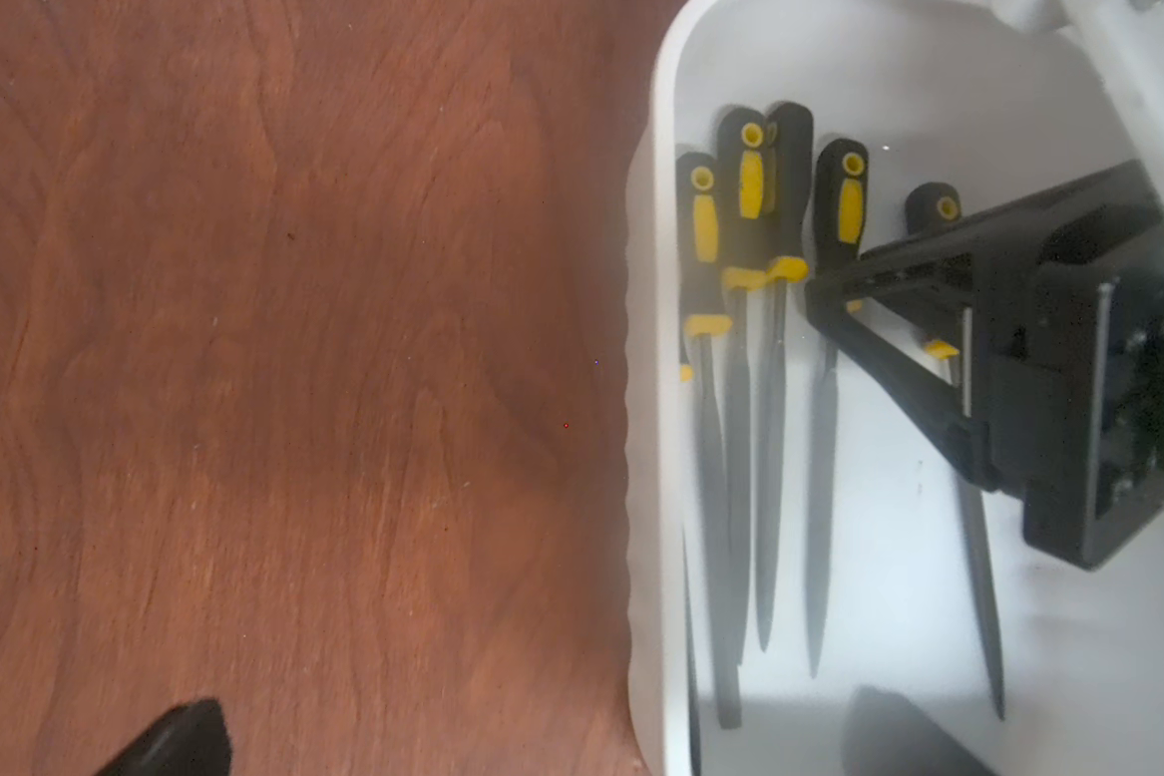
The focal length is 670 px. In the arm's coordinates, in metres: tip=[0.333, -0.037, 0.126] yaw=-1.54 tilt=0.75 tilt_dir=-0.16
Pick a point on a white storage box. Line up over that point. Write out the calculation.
White storage box: at (1138, 744)
Spot straight below the gripper: (482, 607)
Gap right in the picture ≈ 0.197 m
Gap up in the picture ≈ -0.036 m
Picture right, in the arm's axes = (cos(yaw), sin(yaw)) = (cos(-1.54), sin(-1.54)) = (0.031, -1.000)
Picture up, in the arm's axes = (-sin(yaw), cos(yaw)) = (1.000, 0.031)
Move = gap right × picture right + gap up × picture up = 0.197 × (0.031, -1.000) + (-0.036) × (1.000, 0.031) = (-0.030, -0.198) m
Goal = tip + move = (0.333, -0.037) + (-0.030, -0.198) = (0.303, -0.235) m
Distance to move = √((-0.030)² + (-0.198)²) = 0.200 m
Lined up before the move (within 0.02 m)? 0.200 ≥ 0.02, so no
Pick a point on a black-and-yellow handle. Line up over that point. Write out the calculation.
Black-and-yellow handle: at (746, 171)
Spot straight below the gripper: (482, 607)
Gap right in the picture ≈ 0.094 m
Gap up in the picture ≈ 0.143 m
Picture right, in the arm's axes = (cos(yaw), sin(yaw)) = (cos(-1.54), sin(-1.54)) = (0.031, -1.000)
Picture up, in the arm's axes = (-sin(yaw), cos(yaw)) = (1.000, 0.031)
Move = gap right × picture right + gap up × picture up = 0.094 × (0.031, -1.000) + 0.143 × (1.000, 0.031) = (0.146, -0.090) m
Goal = tip + move = (0.333, -0.037) + (0.146, -0.090) = (0.479, -0.127) m
Distance to move = √(0.146² + (-0.090)²) = 0.172 m
Lined up before the move (within 0.02 m)? 0.172 ≥ 0.02, so no
